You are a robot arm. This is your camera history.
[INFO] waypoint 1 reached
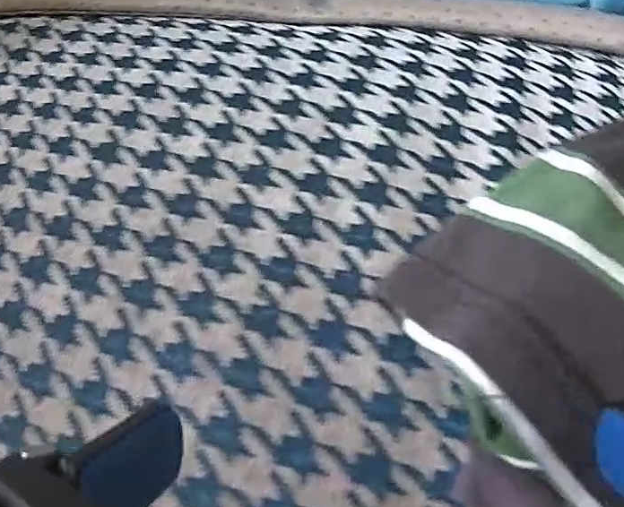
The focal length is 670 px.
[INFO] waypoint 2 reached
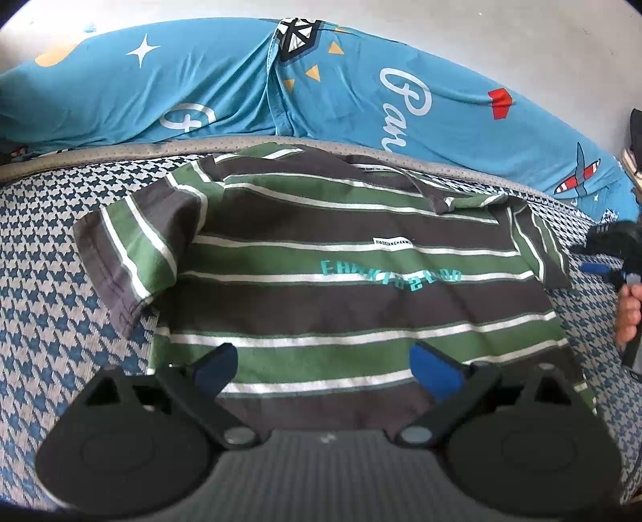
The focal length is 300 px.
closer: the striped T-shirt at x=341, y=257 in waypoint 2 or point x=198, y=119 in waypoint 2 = the striped T-shirt at x=341, y=257 in waypoint 2
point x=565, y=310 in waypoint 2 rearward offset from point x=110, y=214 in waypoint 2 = 45 mm
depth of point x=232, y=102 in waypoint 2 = 308 mm
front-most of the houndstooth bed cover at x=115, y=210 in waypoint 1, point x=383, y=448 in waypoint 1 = point x=383, y=448 in waypoint 1
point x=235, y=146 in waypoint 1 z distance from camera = 281 mm
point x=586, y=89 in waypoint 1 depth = 296 mm
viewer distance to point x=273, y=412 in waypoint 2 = 159 mm
